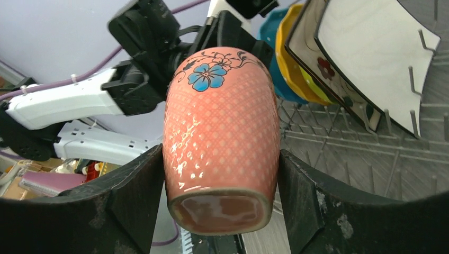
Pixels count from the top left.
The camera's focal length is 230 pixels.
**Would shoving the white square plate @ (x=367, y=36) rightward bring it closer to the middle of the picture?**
no

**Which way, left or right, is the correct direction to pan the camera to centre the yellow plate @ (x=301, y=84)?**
right

